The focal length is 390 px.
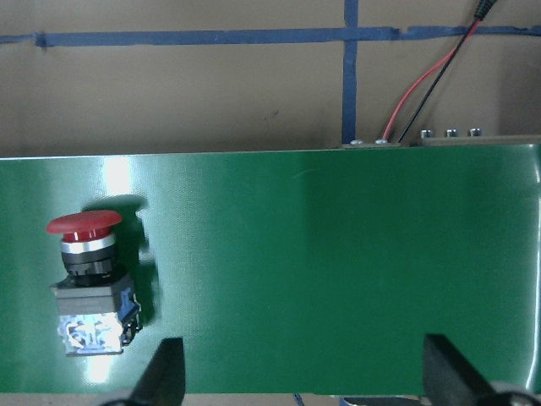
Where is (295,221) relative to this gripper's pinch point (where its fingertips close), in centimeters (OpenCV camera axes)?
(0.2, -4.7, 7.7)

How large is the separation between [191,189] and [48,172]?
0.292ft

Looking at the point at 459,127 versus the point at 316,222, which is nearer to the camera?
the point at 316,222

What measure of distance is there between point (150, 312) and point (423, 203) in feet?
0.588

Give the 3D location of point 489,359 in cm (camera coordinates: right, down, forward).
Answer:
(13.2, 9.5, 23.7)

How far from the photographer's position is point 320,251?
0.238 metres

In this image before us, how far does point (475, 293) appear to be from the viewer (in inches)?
9.26

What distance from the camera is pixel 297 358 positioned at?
0.797 feet

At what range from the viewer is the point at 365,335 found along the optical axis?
24.0 cm

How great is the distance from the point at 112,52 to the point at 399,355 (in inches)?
11.67

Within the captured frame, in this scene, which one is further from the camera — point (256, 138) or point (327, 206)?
point (256, 138)

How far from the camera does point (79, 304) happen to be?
0.222 m

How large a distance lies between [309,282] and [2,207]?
197 mm

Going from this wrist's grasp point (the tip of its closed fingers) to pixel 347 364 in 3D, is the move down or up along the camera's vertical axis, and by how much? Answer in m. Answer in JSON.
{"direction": "down", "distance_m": 0.041}

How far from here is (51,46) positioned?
304 millimetres

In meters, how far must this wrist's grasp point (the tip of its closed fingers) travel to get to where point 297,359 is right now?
0.092

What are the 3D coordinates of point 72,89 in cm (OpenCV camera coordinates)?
(-15.6, -8.9, 30.6)

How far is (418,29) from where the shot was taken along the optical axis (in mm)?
291

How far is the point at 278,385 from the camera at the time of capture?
0.801 ft

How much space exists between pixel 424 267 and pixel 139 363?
186mm

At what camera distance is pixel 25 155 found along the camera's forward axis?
312mm

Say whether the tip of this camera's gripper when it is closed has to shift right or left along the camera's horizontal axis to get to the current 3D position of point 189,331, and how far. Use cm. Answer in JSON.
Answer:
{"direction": "left", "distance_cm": 6.3}

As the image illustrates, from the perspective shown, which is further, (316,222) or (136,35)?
(136,35)

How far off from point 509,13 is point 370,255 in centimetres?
21.2

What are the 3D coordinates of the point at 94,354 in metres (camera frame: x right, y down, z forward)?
(-0.104, 0.088, 0.228)
